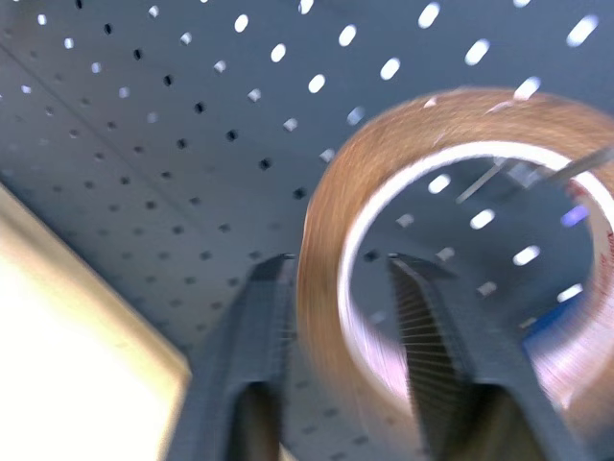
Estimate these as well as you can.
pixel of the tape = (320, 231)
